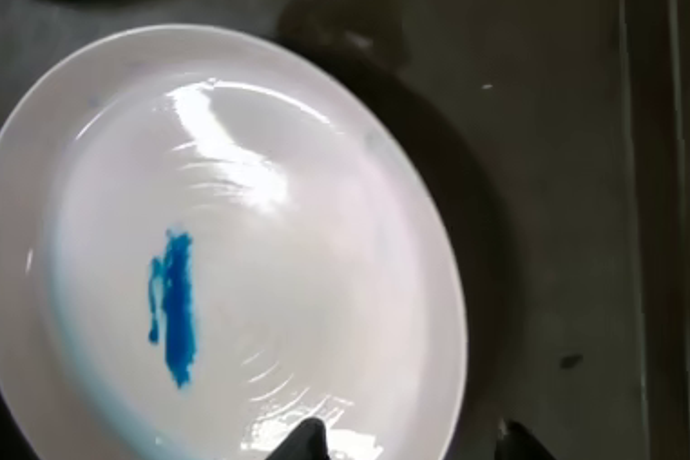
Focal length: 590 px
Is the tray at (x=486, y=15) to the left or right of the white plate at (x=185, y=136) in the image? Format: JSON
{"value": "right"}
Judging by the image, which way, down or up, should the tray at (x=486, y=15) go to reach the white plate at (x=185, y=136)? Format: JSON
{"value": "down"}
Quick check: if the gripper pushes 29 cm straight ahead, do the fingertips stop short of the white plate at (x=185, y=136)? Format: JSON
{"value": false}
